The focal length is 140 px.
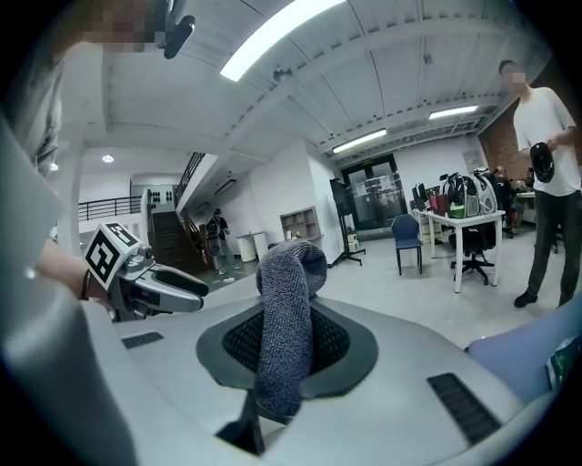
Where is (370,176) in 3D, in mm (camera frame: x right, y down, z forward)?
(2756, -1852, 4234)

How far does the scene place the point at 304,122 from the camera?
2.257 meters

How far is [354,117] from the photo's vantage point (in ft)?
7.308

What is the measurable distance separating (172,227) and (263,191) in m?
4.586

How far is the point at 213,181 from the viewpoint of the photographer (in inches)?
151.22

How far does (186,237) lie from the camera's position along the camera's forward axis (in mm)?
4542

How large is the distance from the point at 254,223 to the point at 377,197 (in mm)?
4175

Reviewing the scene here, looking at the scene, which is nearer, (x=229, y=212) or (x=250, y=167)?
(x=250, y=167)

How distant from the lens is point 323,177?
314.9 cm

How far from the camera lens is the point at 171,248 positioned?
3722 millimetres

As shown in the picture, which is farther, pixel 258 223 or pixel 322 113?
pixel 258 223

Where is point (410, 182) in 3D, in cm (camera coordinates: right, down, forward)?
(374.4, -146.9, 339.4)

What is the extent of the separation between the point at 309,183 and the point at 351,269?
6.255ft

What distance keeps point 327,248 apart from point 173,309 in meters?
2.792

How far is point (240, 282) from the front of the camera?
2222 millimetres

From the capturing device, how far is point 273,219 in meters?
3.461

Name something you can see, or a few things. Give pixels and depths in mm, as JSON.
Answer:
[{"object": "staircase", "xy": [174, 234], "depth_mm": 4400}]

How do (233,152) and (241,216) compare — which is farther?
(241,216)
